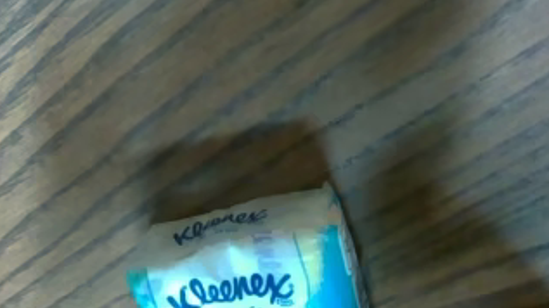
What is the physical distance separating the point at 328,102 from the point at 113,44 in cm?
5.5

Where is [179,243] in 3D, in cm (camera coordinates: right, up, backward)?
(-2.3, -2.1, -13.3)

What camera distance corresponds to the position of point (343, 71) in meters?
0.138

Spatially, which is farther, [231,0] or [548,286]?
[548,286]

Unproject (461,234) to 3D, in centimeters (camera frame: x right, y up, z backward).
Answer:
(4.7, -2.1, -15.3)

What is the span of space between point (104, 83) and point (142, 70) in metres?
0.011

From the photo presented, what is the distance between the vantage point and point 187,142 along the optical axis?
0.145m

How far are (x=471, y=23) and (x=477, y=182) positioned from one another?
0.130 feet

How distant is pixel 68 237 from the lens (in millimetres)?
157

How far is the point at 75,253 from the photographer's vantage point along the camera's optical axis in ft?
0.521

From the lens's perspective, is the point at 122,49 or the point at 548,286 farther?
the point at 548,286

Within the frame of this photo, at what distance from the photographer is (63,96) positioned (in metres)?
0.141

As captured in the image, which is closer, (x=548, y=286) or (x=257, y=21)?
(x=257, y=21)

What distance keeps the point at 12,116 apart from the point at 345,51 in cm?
8.8

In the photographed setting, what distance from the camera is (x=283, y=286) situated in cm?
12.8

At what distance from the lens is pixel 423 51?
135 mm

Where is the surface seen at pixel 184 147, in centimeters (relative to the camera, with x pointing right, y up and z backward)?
(-2.4, 0.2, -14.6)

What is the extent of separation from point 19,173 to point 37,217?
0.046 feet

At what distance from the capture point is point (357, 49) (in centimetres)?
13.6

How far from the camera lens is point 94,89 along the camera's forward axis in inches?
5.53
